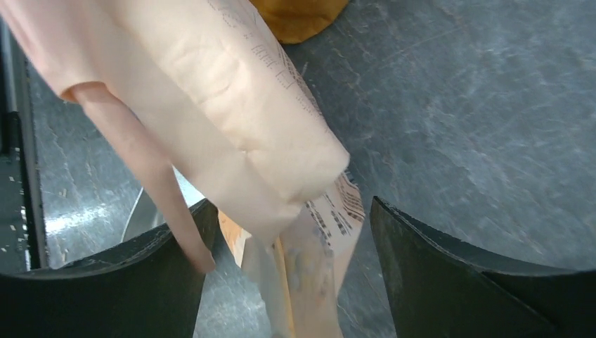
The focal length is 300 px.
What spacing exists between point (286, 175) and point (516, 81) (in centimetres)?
30.4

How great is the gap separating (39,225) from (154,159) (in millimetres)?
373

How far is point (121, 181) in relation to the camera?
13.14 inches

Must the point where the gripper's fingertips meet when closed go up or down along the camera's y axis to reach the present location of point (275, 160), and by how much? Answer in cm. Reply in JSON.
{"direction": "up", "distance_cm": 2.0}

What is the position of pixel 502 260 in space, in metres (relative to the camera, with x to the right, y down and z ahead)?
(0.052, 0.023, 0.076)

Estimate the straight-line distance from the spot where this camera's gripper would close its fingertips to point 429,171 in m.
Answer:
0.189

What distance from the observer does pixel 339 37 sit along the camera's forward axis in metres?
0.320

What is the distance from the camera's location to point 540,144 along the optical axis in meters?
0.276

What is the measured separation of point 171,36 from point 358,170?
239 mm

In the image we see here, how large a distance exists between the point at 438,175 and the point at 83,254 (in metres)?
0.379

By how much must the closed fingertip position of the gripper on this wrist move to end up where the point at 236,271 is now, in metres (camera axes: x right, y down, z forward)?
(-0.058, 0.083, 0.151)

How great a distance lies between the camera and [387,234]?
0.120 metres

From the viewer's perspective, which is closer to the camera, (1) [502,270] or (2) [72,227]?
(1) [502,270]

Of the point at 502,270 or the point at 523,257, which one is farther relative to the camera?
the point at 523,257

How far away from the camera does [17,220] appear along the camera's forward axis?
344 mm

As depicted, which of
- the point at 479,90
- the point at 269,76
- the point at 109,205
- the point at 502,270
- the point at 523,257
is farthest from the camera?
the point at 109,205

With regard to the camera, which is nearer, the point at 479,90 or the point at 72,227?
the point at 479,90

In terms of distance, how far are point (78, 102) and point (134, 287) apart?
4.6 cm

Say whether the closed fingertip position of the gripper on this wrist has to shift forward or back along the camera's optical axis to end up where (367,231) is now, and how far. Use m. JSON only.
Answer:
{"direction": "forward", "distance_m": 0.138}

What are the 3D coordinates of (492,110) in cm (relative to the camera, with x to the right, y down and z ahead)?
(18.6, -5.6, 28.6)

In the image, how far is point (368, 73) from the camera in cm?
31.0

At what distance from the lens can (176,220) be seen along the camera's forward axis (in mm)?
90

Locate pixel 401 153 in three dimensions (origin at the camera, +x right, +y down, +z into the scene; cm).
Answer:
(10.2, -1.6, 29.3)

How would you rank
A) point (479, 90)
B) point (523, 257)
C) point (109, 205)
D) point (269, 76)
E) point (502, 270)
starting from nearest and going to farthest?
point (502, 270) < point (269, 76) < point (523, 257) < point (479, 90) < point (109, 205)

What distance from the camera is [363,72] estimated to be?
310 millimetres

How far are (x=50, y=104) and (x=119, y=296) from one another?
0.408 metres

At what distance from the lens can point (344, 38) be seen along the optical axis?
31.9cm
